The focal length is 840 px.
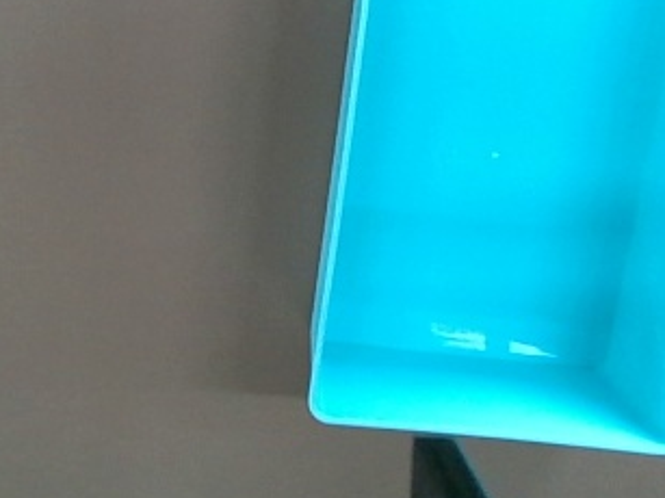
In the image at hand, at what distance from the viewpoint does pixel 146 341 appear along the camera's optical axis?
61.6cm

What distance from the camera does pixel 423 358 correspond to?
0.638 m

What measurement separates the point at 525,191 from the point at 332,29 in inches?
7.10

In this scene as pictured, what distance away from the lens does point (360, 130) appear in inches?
23.13

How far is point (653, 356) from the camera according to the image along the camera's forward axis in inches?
23.80

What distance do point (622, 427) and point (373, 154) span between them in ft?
0.787

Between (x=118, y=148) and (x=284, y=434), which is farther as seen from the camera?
(x=284, y=434)

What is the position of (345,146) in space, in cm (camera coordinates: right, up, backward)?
(0.7, 6.1, -49.2)

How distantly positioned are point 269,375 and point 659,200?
0.300 meters

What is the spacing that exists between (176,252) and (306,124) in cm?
13.0

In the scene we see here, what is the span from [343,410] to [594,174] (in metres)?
0.246

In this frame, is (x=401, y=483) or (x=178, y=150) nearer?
(x=178, y=150)

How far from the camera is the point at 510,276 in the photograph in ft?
2.078

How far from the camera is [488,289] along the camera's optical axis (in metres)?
0.635

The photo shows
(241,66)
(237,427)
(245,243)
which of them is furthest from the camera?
(237,427)

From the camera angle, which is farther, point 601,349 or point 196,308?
point 601,349

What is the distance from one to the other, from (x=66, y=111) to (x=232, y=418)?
0.260 m

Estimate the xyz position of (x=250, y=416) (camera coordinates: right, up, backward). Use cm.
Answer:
(-6.3, -12.4, -64.4)

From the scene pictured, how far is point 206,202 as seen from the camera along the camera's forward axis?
589 millimetres

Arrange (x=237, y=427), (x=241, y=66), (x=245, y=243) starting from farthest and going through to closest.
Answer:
(x=237, y=427) → (x=245, y=243) → (x=241, y=66)

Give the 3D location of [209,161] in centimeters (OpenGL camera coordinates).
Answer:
(-8.7, 6.1, -57.9)

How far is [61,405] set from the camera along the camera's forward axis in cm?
62.5

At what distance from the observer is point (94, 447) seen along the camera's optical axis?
2.092 ft
